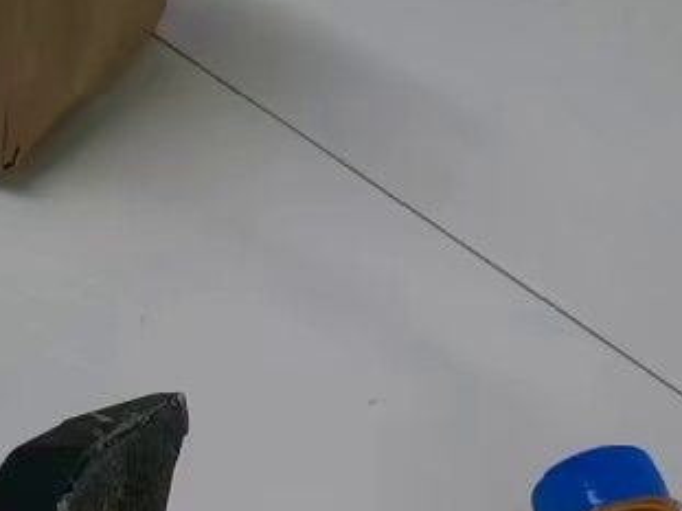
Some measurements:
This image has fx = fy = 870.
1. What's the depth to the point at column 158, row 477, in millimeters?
95 millimeters
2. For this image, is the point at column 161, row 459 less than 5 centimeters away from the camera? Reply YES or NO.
NO
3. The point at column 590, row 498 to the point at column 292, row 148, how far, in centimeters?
16.3 centimeters
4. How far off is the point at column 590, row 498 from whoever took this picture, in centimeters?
16.7 centimeters
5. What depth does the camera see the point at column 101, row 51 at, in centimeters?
27.2 centimeters
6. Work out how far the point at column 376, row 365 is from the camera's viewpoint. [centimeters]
23.0 centimeters
